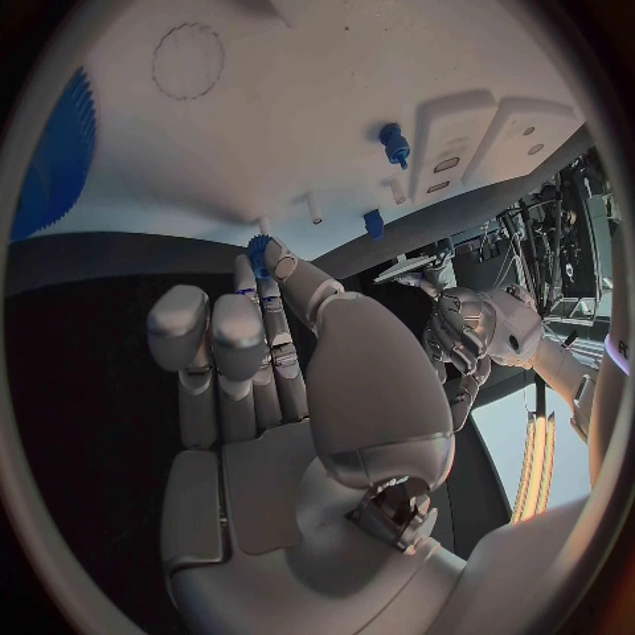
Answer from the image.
- Depth to point <237, 209>, please. (in inches)
- Around 4.3 in
- Could you figure out which of point <225, 144> and point <234, 195> is farther away?
- Point <234, 195>
- Could you estimate how far point <295, 171> is from the camera (inches)?
- Around 3.7 in
